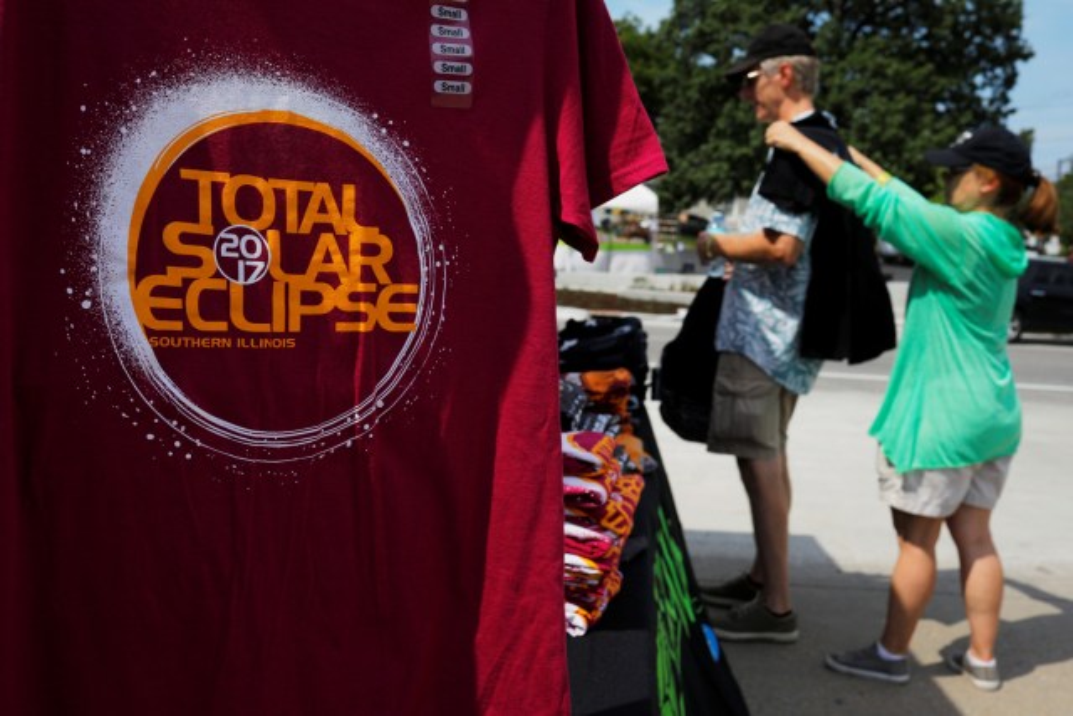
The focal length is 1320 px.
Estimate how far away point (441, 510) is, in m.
2.508
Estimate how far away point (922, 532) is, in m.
3.790
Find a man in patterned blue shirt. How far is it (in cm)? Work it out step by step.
Pixel: (763, 337)
Edge pixels: (753, 639), (778, 25)
Apparent span = sqrt((778 - 753)^2 + (639 - 25)^2) = 615 px
Physical span ≈ 184.7 cm
Depth = focal length * physical span / apparent span = 1320 * 184.7 / 615 = 396.4 cm
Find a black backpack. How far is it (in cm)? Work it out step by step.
Pixel: (691, 366)
Edge pixels: (679, 436), (710, 277)
Apparent span = sqrt((710 - 679)^2 + (436 - 277)^2) = 162 px
Physical span ≈ 51.8 cm
Depth = focal length * physical span / apparent span = 1320 * 51.8 / 162 = 422.1 cm
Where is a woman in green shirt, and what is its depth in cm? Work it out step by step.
Pixel: (943, 374)
Edge pixels: (948, 148), (948, 661)
Apparent span = 661 - 148 = 513 px
Physical span ≈ 145.0 cm
Depth = focal length * physical span / apparent span = 1320 * 145.0 / 513 = 373.1 cm
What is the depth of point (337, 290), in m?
2.447
